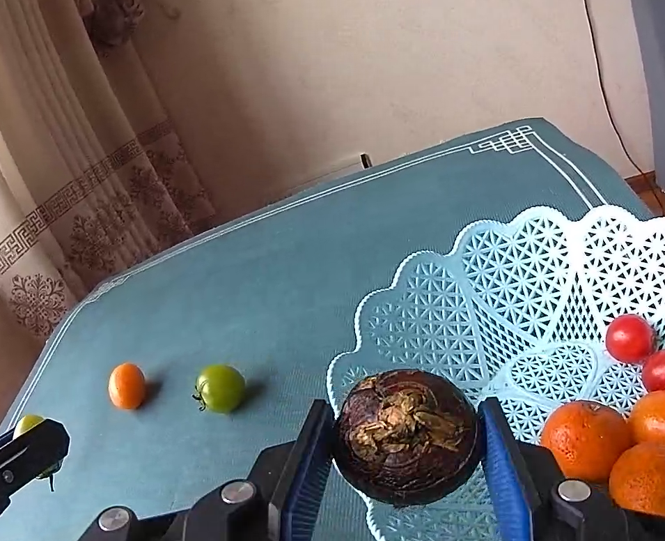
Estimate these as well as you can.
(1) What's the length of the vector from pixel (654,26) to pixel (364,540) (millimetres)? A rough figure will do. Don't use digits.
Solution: one thousand six hundred sixty-seven millimetres
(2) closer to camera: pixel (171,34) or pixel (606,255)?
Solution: pixel (606,255)
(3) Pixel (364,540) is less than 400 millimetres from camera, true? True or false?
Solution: true
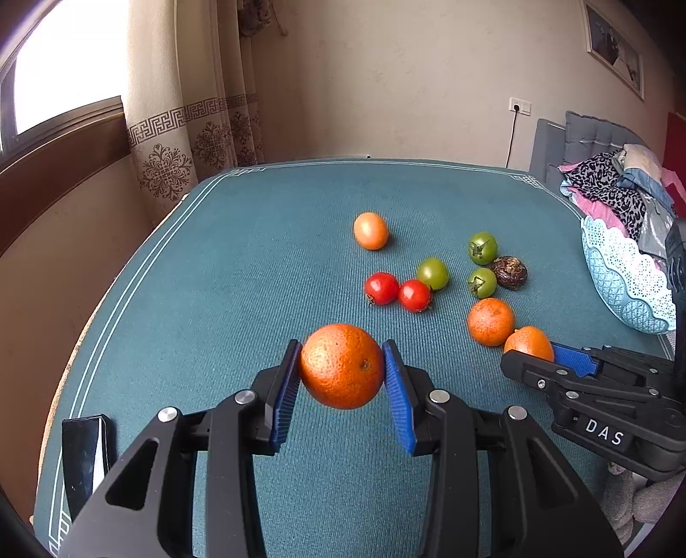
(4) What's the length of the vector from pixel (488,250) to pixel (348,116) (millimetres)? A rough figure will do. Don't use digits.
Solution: one thousand two hundred ninety-three millimetres
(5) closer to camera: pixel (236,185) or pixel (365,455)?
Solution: pixel (365,455)
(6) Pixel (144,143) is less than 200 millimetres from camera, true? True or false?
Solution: false
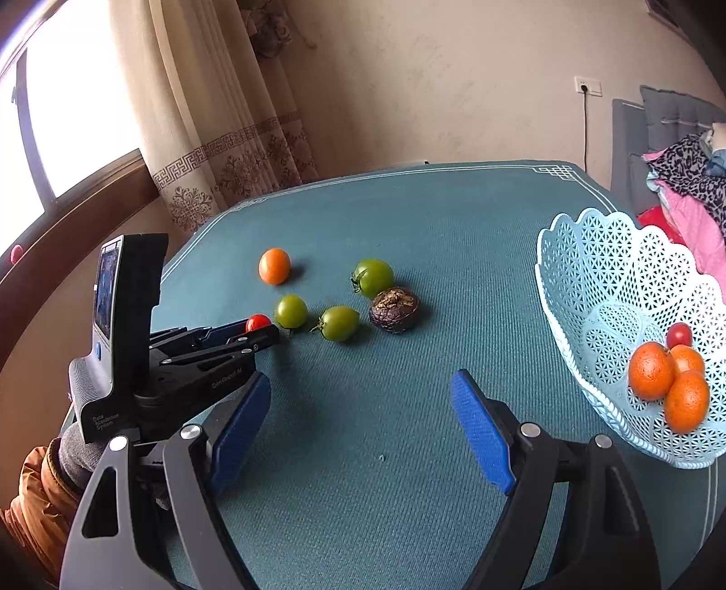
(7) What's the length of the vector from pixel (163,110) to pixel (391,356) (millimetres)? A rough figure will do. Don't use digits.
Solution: seven hundred seventy-eight millimetres
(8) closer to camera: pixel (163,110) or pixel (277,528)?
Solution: pixel (277,528)
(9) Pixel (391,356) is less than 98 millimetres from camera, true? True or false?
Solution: false
